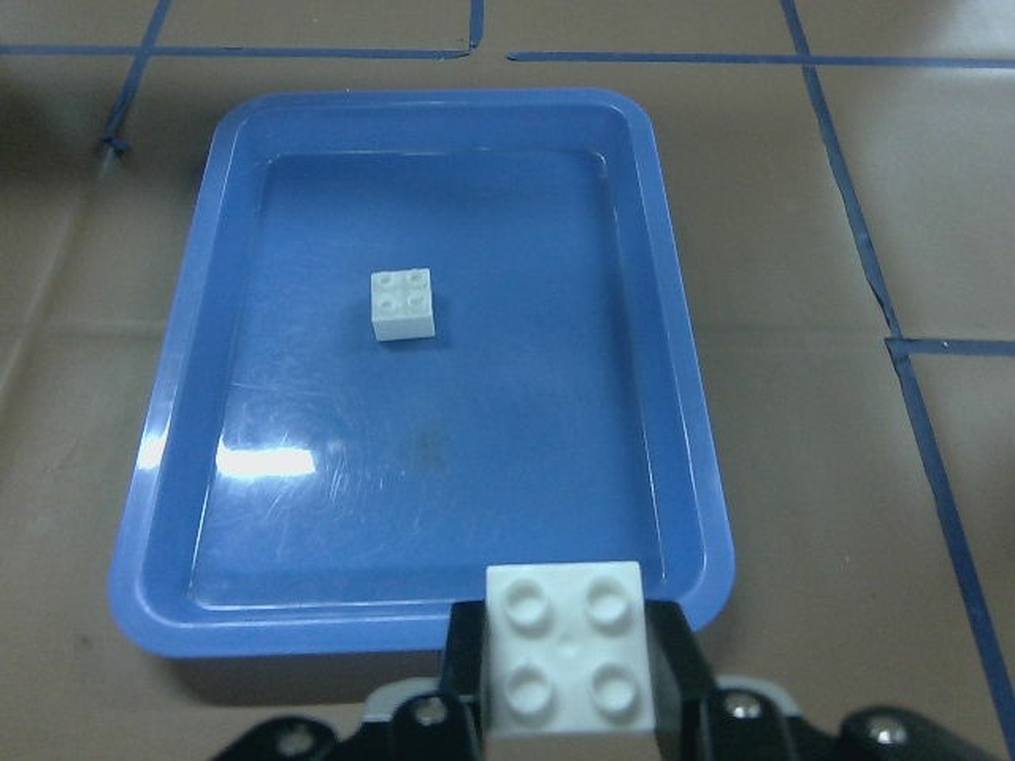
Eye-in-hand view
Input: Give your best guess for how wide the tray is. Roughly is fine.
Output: Probably around 264 millimetres.
